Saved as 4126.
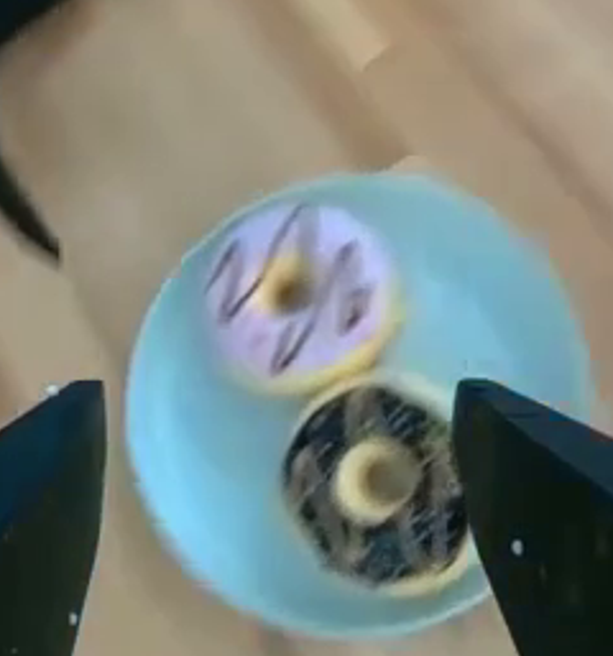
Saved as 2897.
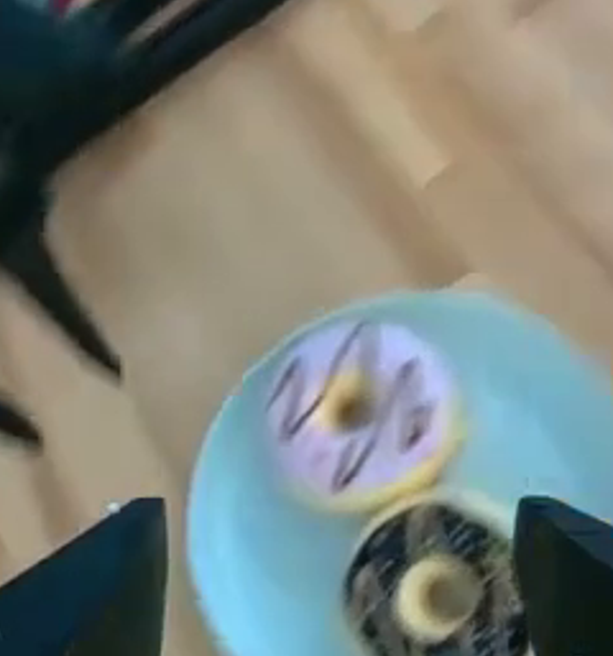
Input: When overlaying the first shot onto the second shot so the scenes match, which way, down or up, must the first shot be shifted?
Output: down
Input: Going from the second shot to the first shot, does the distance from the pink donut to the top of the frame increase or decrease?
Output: decrease
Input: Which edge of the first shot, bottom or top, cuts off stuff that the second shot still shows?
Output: top
